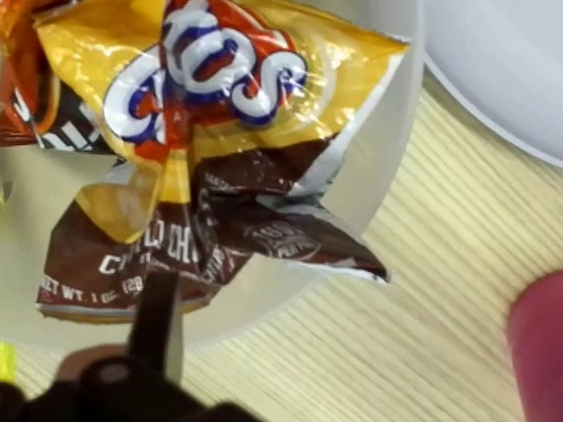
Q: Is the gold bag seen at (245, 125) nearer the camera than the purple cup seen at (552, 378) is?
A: yes
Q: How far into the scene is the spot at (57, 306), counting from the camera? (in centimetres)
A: around 20.4 cm
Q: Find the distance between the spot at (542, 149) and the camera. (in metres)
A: around 0.290 m
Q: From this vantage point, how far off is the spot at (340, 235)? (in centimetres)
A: around 21.3 cm
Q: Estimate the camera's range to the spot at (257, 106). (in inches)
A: around 8.1 in
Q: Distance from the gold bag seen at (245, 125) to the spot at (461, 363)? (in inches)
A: around 7.1 in
